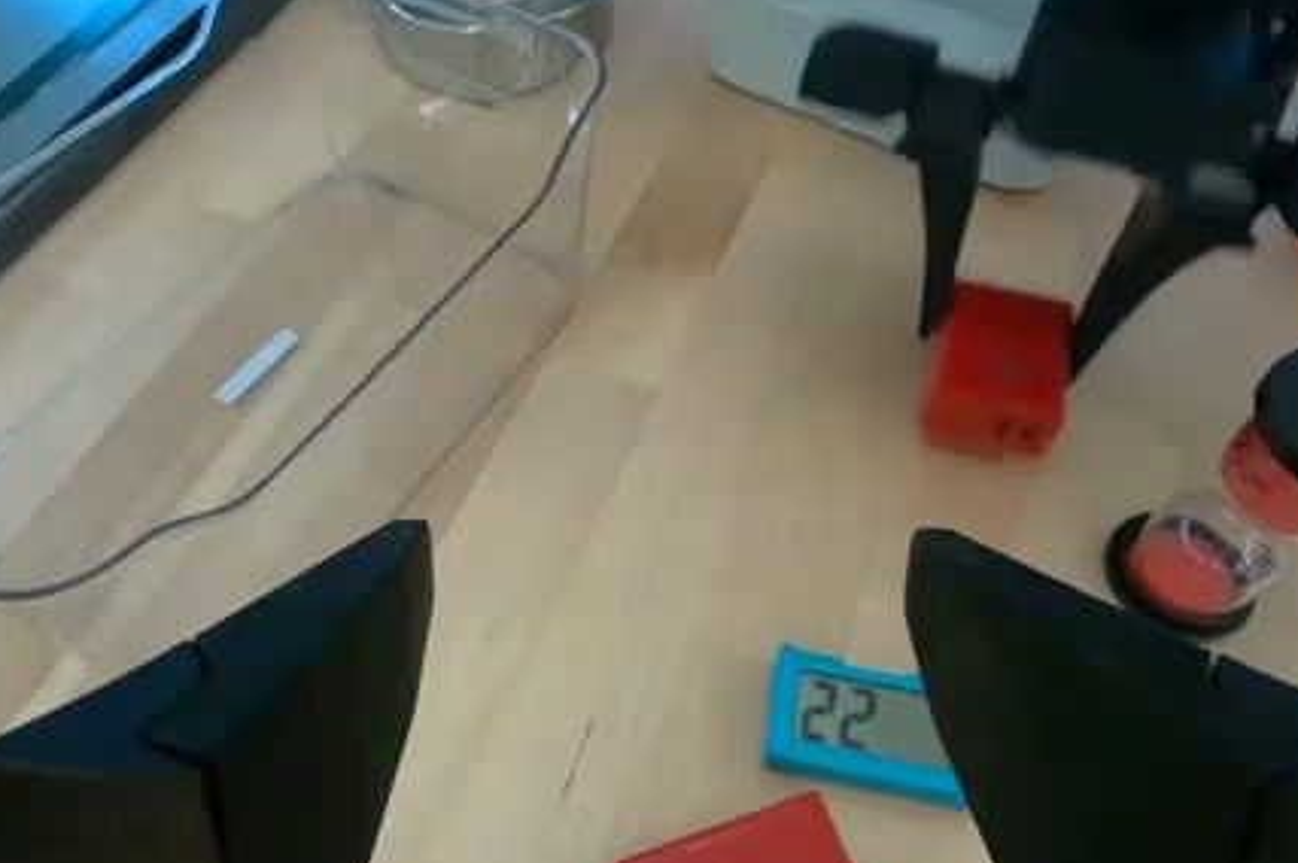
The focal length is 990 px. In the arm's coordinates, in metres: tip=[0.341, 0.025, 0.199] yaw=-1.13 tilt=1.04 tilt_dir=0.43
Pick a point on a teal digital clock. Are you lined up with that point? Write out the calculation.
Teal digital clock: at (852, 730)
Where the gripper would land, going straight down: below the picture
Gap right in the picture: about 0.074 m
Gap up in the picture: about 0.054 m
Picture right, in the arm's axes = (cos(yaw), sin(yaw)) = (cos(-1.13), sin(-1.13)) = (0.427, -0.904)
Picture up, in the arm's axes = (-sin(yaw), cos(yaw)) = (0.904, 0.427)
Move = gap right * picture right + gap up * picture up = 0.074 * (0.427, -0.904) + 0.054 * (0.904, 0.427) = (0.080, -0.044) m
Goal = tip + move = (0.341, 0.025) + (0.080, -0.044) = (0.421, -0.019) m
Length of the move = sqrt(0.080^2 + (-0.044)^2) = 0.091 m
Lined up (within 0.02 m)? 0.091 >= 0.02, so no
